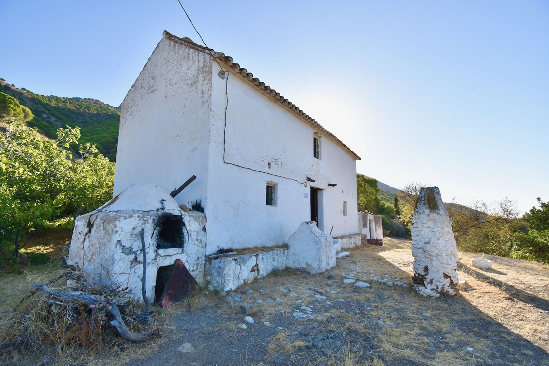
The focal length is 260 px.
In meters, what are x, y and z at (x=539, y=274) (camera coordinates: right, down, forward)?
(8.37, 2.91, 8.20)

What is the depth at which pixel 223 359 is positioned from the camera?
3.25 m

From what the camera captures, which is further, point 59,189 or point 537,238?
point 537,238

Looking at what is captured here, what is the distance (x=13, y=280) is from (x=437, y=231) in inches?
411

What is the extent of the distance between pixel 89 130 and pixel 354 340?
40.0m

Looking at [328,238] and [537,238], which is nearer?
[328,238]

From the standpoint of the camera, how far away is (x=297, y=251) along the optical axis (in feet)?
25.1

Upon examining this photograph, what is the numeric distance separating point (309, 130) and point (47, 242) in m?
11.2

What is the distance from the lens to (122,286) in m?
4.41

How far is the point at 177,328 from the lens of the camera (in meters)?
4.07

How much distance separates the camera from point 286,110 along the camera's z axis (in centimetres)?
940

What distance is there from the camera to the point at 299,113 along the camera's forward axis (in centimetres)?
968

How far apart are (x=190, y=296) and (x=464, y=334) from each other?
4.80 m

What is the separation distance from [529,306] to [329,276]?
4084 millimetres

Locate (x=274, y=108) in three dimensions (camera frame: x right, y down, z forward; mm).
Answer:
(-5, -2525, 8820)

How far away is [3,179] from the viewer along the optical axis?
7.65 m

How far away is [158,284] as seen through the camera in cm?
545

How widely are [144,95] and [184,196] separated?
4.09 m

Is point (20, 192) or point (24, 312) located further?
point (20, 192)

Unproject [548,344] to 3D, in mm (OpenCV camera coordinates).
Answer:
(3922, 2308, 3713)

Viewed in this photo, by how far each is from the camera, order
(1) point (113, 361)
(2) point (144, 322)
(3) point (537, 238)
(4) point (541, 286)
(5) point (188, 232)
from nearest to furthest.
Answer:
(1) point (113, 361)
(2) point (144, 322)
(5) point (188, 232)
(4) point (541, 286)
(3) point (537, 238)

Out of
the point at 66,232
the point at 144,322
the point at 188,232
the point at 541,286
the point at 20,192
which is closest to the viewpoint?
the point at 144,322

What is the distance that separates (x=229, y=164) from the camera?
22.5 ft
